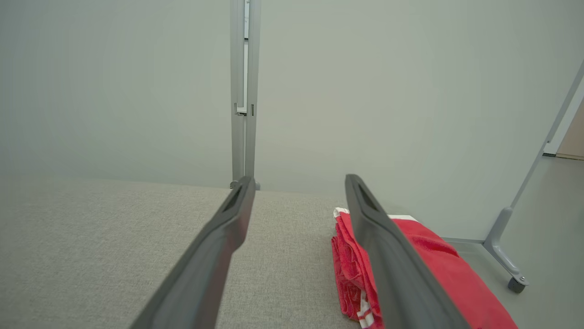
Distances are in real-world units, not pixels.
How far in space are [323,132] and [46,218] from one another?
65.0 centimetres

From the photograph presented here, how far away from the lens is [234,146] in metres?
0.746

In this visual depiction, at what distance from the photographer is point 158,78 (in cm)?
65.9

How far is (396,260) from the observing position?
2.62 inches

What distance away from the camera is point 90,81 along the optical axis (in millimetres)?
658

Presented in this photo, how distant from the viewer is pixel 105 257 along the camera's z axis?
0.903ft

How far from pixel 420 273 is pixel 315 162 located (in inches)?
27.89

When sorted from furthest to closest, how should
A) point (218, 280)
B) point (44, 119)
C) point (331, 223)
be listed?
1. point (44, 119)
2. point (331, 223)
3. point (218, 280)

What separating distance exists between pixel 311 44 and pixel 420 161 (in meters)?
0.514

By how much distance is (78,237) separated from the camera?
298 millimetres

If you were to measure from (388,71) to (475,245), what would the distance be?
2.621 feet

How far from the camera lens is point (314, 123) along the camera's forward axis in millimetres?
718

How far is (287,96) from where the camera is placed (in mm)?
688

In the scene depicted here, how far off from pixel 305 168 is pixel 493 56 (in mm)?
645

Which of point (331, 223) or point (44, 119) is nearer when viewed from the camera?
point (331, 223)

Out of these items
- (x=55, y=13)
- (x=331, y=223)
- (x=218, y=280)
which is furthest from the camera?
(x=55, y=13)

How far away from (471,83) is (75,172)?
133.4 centimetres

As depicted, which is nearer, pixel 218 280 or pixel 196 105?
pixel 218 280

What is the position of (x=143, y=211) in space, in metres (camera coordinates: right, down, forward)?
(-0.247, 0.077, 0.369)

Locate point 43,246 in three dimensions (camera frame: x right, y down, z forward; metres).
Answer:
(-0.326, 0.107, 0.277)

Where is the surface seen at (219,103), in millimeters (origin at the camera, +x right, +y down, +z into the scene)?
(-224, -190, 689)

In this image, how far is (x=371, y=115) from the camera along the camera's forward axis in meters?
0.702
